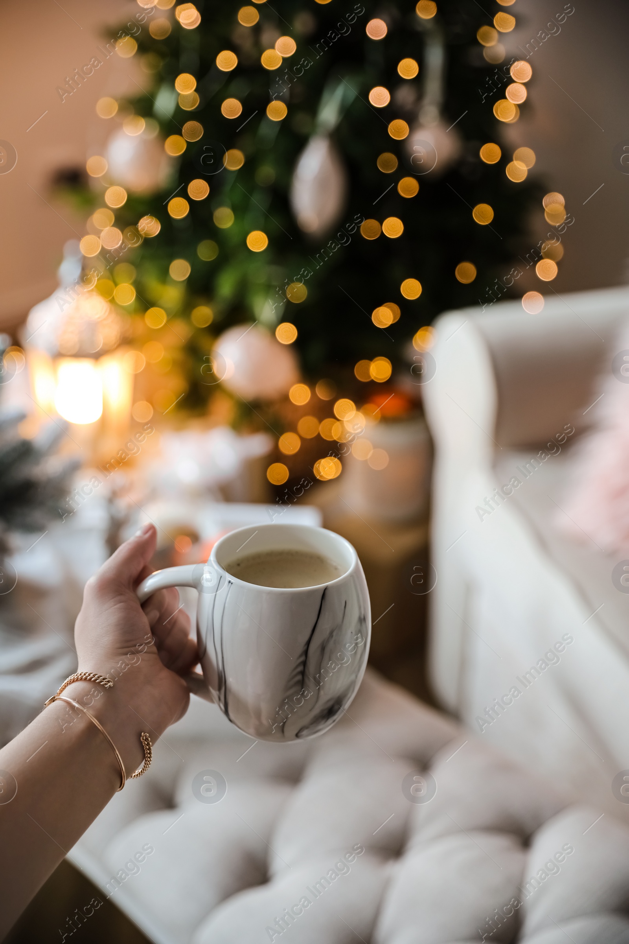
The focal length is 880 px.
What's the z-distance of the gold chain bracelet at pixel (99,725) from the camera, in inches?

Approximately 18.6 in

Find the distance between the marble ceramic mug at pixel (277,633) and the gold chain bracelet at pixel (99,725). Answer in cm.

Approximately 11.7 cm

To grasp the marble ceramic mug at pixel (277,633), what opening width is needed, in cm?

Approximately 10.1 cm

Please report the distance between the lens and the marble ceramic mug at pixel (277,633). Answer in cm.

Approximately 43.8 cm

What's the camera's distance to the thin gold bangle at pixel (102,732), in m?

Approximately 0.473 m

